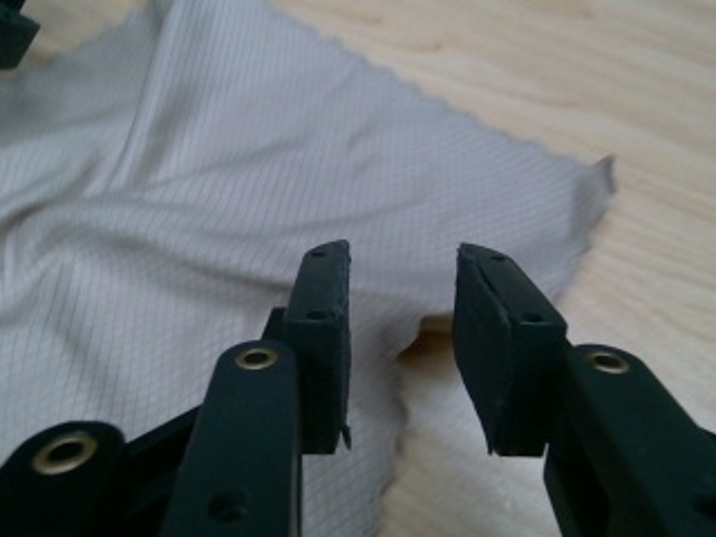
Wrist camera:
Input: If you measured straight from point <21, 157> to point <585, 74> with a ruler, what would you get? Answer in a sentence.
Output: The straight-line distance between point <21, 157> and point <585, 74> is 23.3 cm.
Input: does point <240, 368> exceed 10 cm in distance from the camera
True or false?
Output: false
Input: How far off is point <21, 157> from whoever took this picture? Answer in a sentence.
Output: Point <21, 157> appears at a camera distance of 18.9 cm.
Input: Does point <585, 74> appear closer to the camera than point <526, 401> in this picture? True or false?
Output: false
Input: Would you say point <538, 142> sits under 28 cm away from the camera? True or false?
Output: true
Input: For this image, determine the depth of point <688, 220>. Answer in a sentence.
Output: Point <688, 220> has a depth from the camera of 16.9 cm.
Input: Give me the range from the camera to point <224, 330>. Answer in a sentence.
Output: From where the picture was taken, point <224, 330> is about 15.1 cm away.
Input: Measure how far point <688, 220> and point <526, 401> are from each other. Answer in a sentence.
Output: Going straight from point <688, 220> to point <526, 401> covers 13.7 cm.
